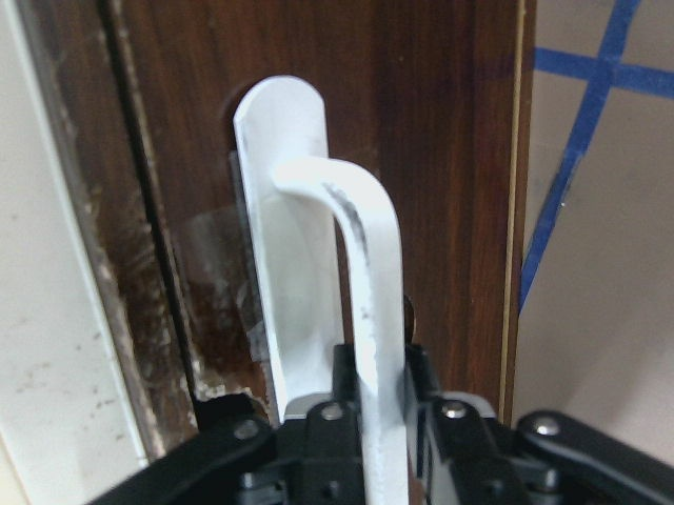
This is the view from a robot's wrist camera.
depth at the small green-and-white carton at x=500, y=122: no small green-and-white carton in this image
the surface at x=381, y=148 depth: 171 mm
white bar handle in frame: Y
the surface at x=244, y=469 observed depth: 100 mm
